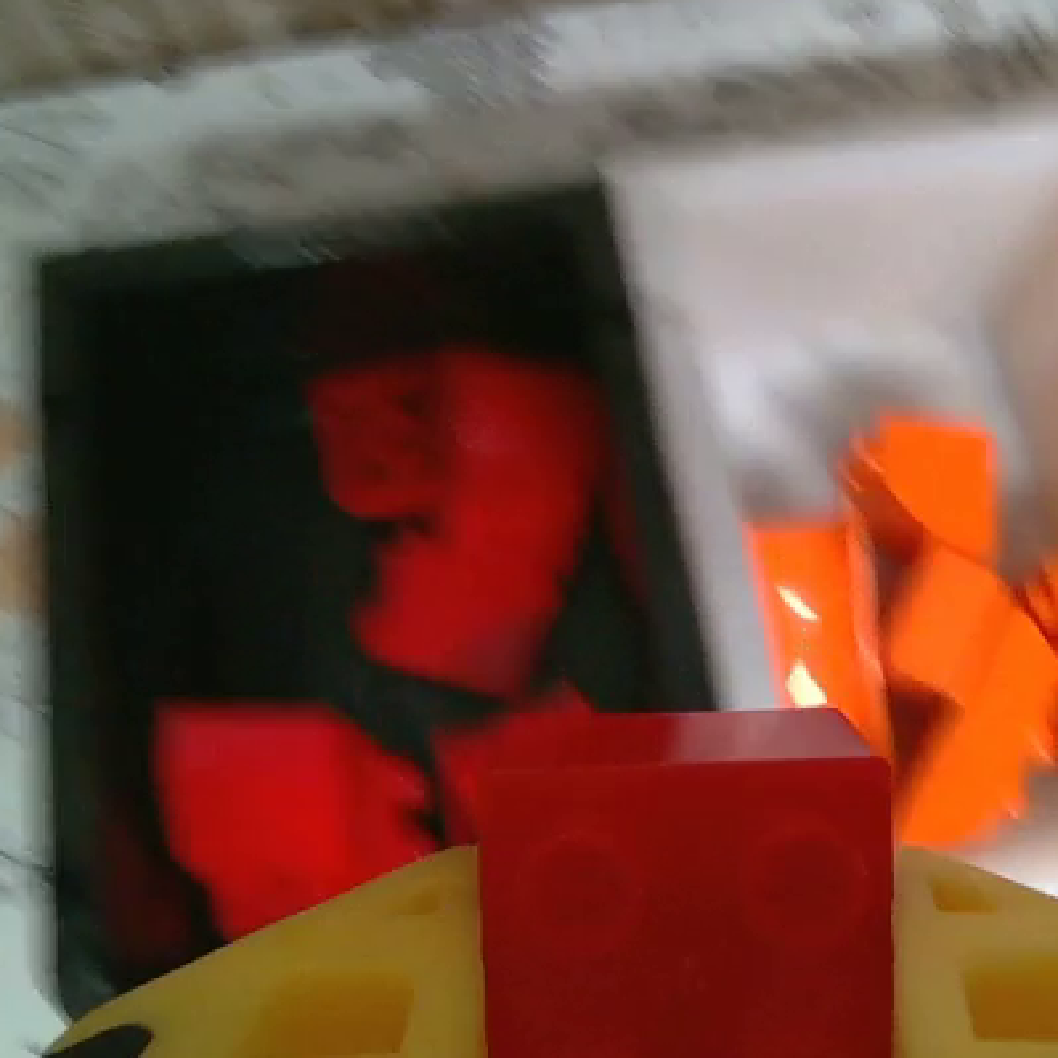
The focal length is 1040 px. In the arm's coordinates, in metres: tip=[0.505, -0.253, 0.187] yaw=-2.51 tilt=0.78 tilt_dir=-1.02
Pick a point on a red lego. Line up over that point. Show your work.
Red lego: pixel (690, 873)
Where the gripper would land: (686, 902)
Error right in the picture: about -0.002 m
Error up in the picture: about 0.003 m
Picture right, in the arm's axes = (cos(yaw), sin(yaw)) = (cos(-2.51), sin(-2.51)) = (-0.807, -0.590)
Picture up, in the arm's axes = (-sin(yaw), cos(yaw)) = (0.590, -0.807)
Move = error right * picture right + error up * picture up = -0.002 * (-0.807, -0.590) + 0.003 * (0.590, -0.807) = (0.003, -0.001) m
Goal = tip + move = (0.505, -0.253) + (0.003, -0.001) = (0.508, -0.254) m
Length of the move = sqrt(0.003^2 + (-0.001)^2) = 0.003 m
Lined up to begin with (within 0.02 m)? 0.003 < 0.02, so yes
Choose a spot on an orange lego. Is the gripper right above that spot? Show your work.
Orange lego: pixel (918, 481)
Where the gripper would land: (686, 902)
Error right in the picture: about 0.069 m
Error up in the picture: about 0.092 m
Picture right, in the arm's axes = (cos(yaw), sin(yaw)) = (cos(-2.51), sin(-2.51)) = (-0.807, -0.590)
Picture up, in the arm's axes = (-sin(yaw), cos(yaw)) = (0.590, -0.807)
Move = error right * picture right + error up * picture up = 0.069 * (-0.807, -0.590) + 0.092 * (0.590, -0.807) = (-0.001, -0.115) m
Goal = tip + move = (0.505, -0.253) + (-0.001, -0.115) = (0.504, -0.368) m
Length of the move = sqrt((-0.001)^2 + (-0.115)^2) = 0.115 m
Lined up (within 0.02 m)? 0.115 >= 0.02, so no
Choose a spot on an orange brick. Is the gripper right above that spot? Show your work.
Orange brick: pixel (950, 613)
Where the gripper would land: (686, 902)
Error right in the picture: about 0.073 m
Error up in the picture: about 0.059 m
Picture right, in the arm's axes = (cos(yaw), sin(yaw)) = (cos(-2.51), sin(-2.51)) = (-0.807, -0.590)
Picture up, in the arm's axes = (-sin(yaw), cos(yaw)) = (0.590, -0.807)
Move = error right * picture right + error up * picture up = 0.073 * (-0.807, -0.590) + 0.059 * (0.590, -0.807) = (-0.024, -0.091) m
Goal = tip + move = (0.505, -0.253) + (-0.024, -0.091) = (0.481, -0.344) m
Length of the move = sqrt((-0.024)^2 + (-0.091)^2) = 0.094 m
Lined up (within 0.02 m)? 0.094 >= 0.02, so no
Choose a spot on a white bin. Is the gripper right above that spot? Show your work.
White bin: pixel (979, 271)
Where the gripper would land: (686, 902)
Error right in the picture: about 0.092 m
Error up in the picture: about 0.153 m
Picture right, in the arm's axes = (cos(yaw), sin(yaw)) = (cos(-2.51), sin(-2.51)) = (-0.807, -0.590)
Picture up, in the arm's axes = (-sin(yaw), cos(yaw)) = (0.590, -0.807)
Move = error right * picture right + error up * picture up = 0.092 * (-0.807, -0.590) + 0.153 * (0.590, -0.807) = (0.016, -0.178) m
Goal = tip + move = (0.505, -0.253) + (0.016, -0.178) = (0.521, -0.431) m
Length of the move = sqrt(0.016^2 + (-0.178)^2) = 0.179 m
Lined up (within 0.02 m)? 0.179 >= 0.02, so no
